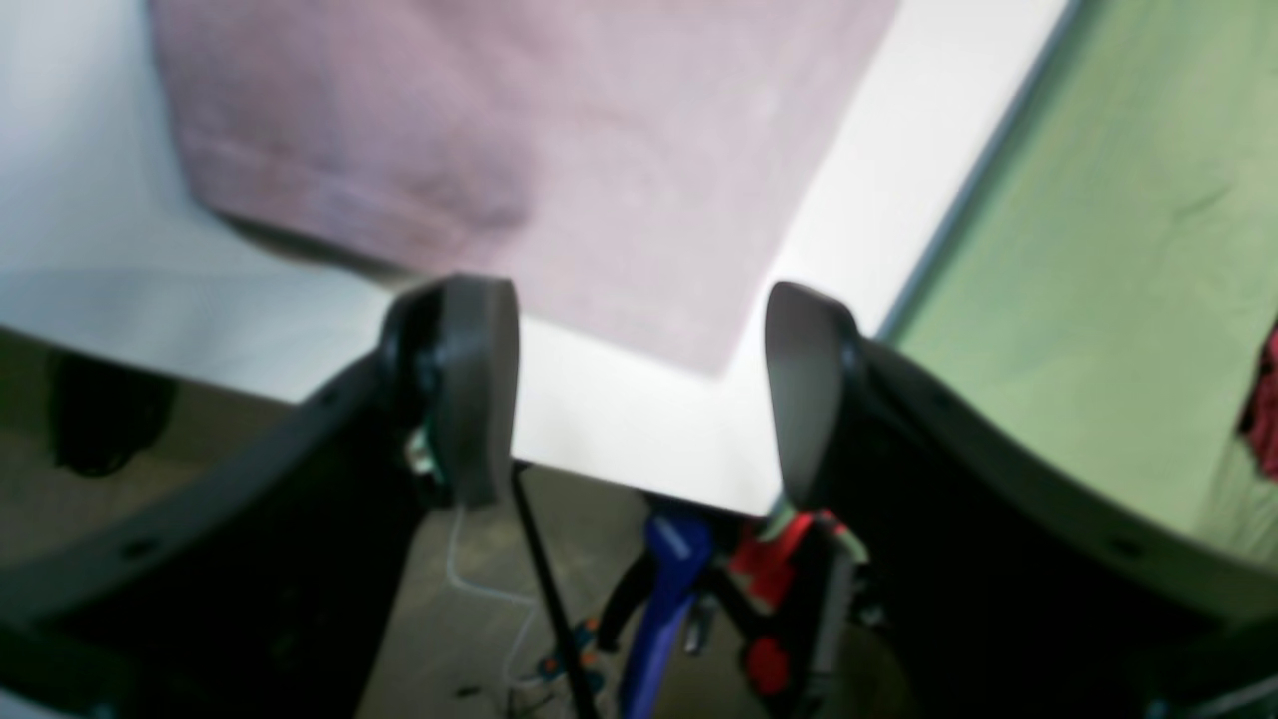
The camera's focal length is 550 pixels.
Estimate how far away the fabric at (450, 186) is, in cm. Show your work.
Real size ~ 17.7 cm
Endpoints: (190, 186), (806, 186)
Size in the image = 806 - 190 = 616 px
Distance = focal length * real size / size in the image = 550 * 17.7 / 616 = 15.8 cm
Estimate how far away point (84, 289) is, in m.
0.128
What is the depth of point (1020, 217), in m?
0.236
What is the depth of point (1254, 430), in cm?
43.0
